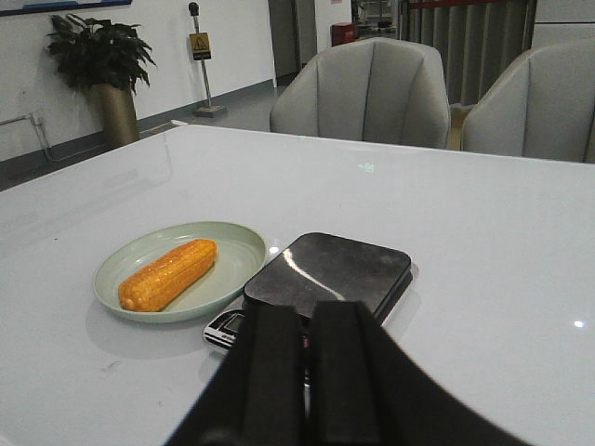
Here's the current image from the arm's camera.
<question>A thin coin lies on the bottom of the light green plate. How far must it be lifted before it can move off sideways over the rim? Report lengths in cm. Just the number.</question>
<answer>2.2</answer>
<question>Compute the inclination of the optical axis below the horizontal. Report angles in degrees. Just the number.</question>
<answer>27</answer>
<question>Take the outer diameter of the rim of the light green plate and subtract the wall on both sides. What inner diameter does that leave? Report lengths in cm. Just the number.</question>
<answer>19.2</answer>
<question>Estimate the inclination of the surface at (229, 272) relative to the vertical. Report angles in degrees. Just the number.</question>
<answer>87</answer>
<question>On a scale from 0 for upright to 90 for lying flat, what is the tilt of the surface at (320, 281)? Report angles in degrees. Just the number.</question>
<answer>89</answer>
